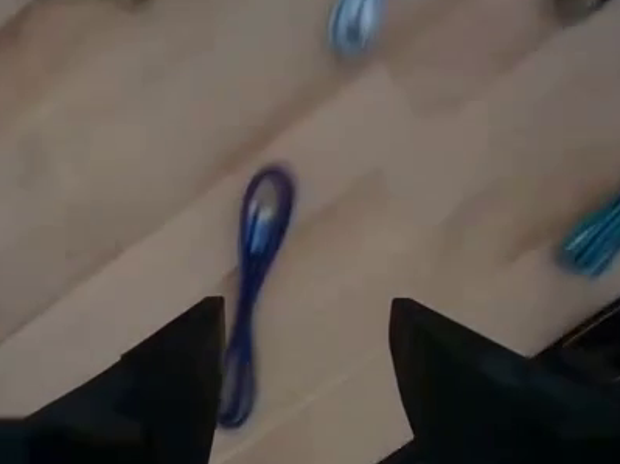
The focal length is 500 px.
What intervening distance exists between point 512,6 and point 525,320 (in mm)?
182

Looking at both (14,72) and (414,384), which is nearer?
(414,384)

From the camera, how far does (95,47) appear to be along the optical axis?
26.8 cm

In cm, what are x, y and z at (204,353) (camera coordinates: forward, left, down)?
(8.0, 1.7, 2.0)

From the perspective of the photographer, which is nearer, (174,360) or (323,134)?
(174,360)

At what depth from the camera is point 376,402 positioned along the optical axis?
315 millimetres

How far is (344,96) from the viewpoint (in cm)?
28.5

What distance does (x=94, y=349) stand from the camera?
0.958 feet

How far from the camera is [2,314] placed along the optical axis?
28.4cm

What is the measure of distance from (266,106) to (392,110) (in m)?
0.07

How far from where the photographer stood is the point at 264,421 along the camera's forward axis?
310 mm

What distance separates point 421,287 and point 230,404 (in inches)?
5.30

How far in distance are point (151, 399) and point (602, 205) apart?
1.031ft

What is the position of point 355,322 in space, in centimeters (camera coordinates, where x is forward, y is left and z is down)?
(30.5, -2.6, 5.4)

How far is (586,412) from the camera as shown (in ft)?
0.21

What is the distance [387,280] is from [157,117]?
0.534ft

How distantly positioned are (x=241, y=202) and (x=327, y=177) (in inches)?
2.00

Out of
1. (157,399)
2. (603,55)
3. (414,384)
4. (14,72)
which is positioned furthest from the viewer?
(603,55)

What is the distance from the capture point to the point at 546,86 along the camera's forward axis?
0.969 ft

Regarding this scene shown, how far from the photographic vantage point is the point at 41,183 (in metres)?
0.28

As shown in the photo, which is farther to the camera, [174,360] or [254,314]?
[254,314]

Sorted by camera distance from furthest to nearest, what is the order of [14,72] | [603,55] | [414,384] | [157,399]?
[603,55] > [14,72] > [414,384] > [157,399]

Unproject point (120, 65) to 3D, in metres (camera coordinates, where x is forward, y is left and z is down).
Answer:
(0.270, 0.105, -0.092)
